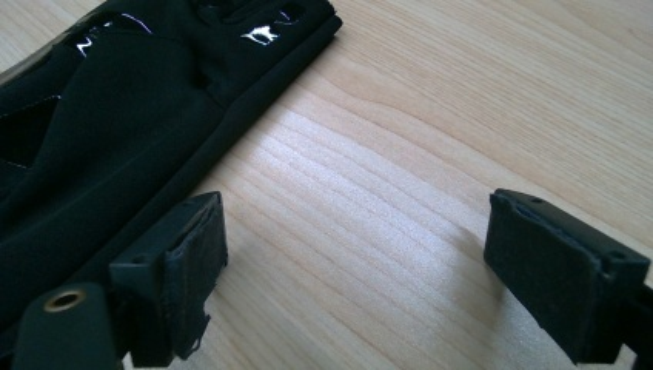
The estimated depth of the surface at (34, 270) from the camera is 8.2 centimeters.
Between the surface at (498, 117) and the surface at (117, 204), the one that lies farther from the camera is the surface at (498, 117).
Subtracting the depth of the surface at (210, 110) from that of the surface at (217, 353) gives -3.1 centimeters.
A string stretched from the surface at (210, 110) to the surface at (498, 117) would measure 10.9 centimeters.
